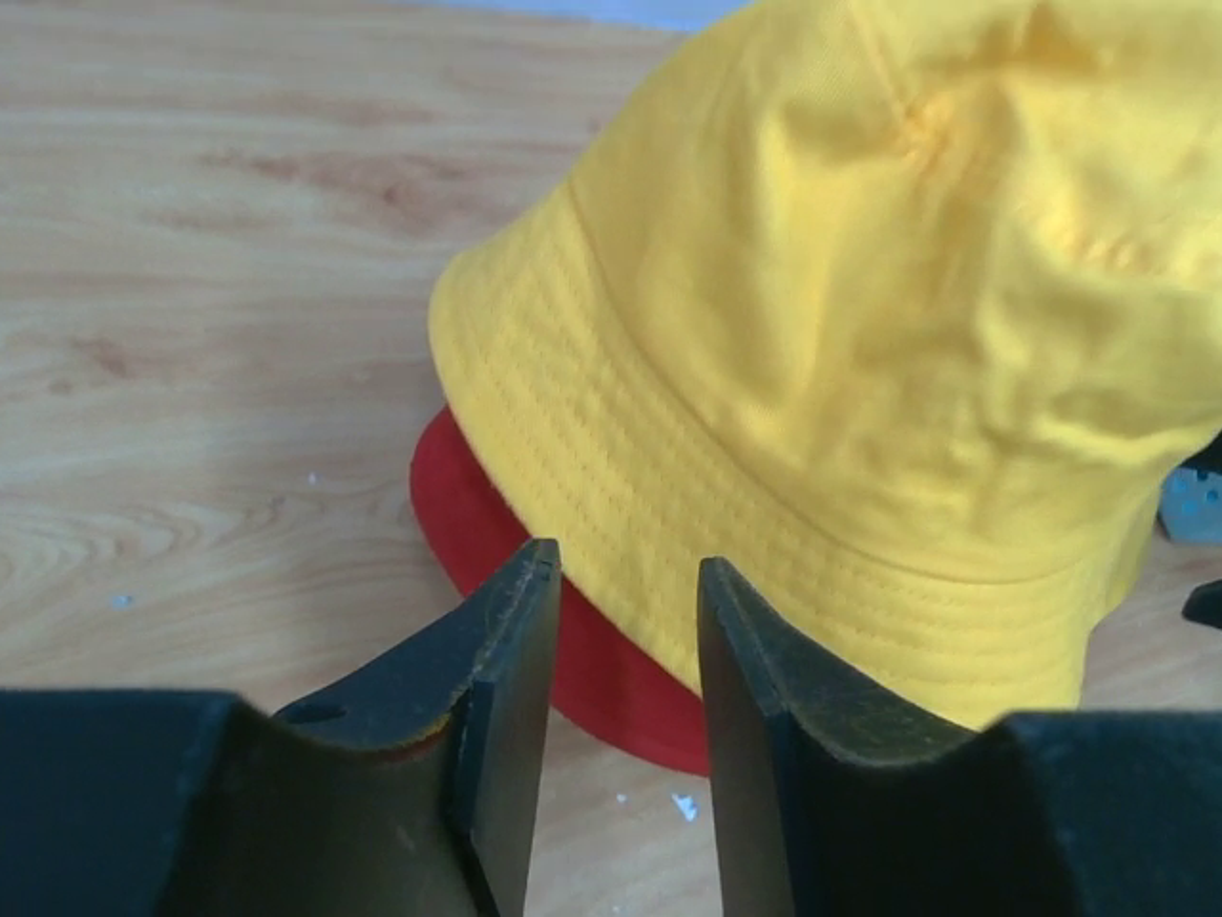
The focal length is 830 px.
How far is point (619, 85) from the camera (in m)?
0.529
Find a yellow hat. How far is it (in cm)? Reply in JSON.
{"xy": [940, 249], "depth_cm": 16.6}
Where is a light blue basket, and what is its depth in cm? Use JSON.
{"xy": [1221, 511], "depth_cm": 49.8}
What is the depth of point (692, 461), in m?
0.194
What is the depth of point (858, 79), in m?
0.165
